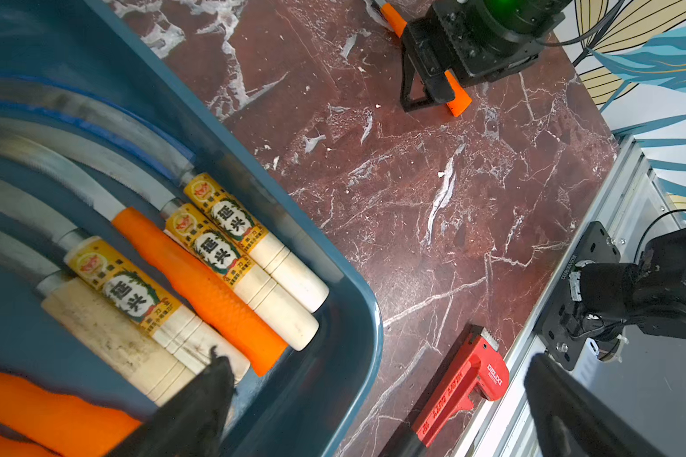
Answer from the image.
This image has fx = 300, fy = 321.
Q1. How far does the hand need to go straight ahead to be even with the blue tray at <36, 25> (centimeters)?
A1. roughly 16.6 cm

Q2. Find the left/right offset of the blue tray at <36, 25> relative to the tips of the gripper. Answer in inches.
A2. left: 9.1 in

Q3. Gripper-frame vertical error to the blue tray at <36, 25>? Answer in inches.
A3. up: 3.7 in

